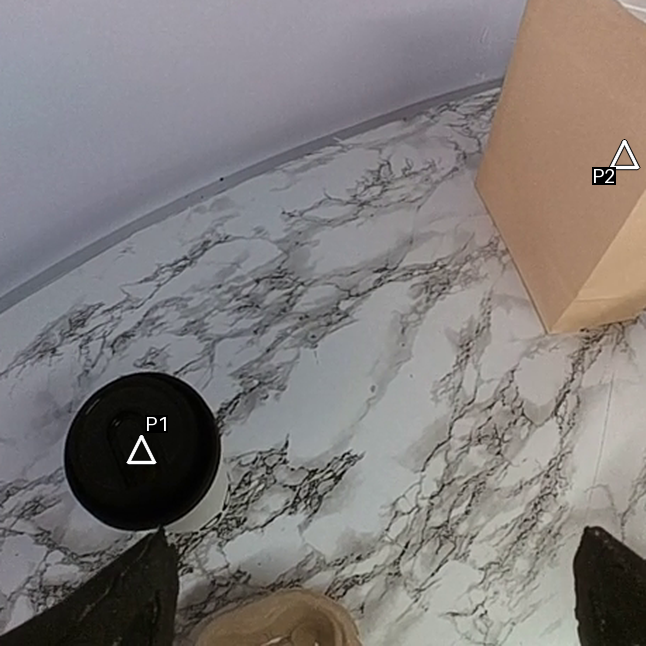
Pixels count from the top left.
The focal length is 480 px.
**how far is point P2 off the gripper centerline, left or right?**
Estimate: 17cm right.

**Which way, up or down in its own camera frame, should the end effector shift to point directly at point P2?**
Nudge it up.

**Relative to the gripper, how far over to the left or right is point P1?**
12cm left, roughly.

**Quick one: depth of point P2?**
Estimated at 28cm.

